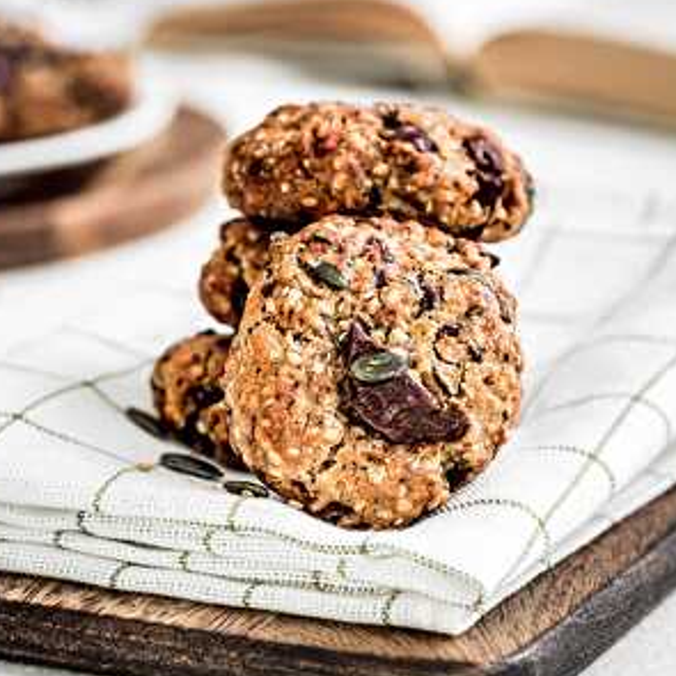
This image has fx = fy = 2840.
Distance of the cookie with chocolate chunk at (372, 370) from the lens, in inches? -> 24.5 in
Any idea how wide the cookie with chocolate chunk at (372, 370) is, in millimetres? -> 64 mm
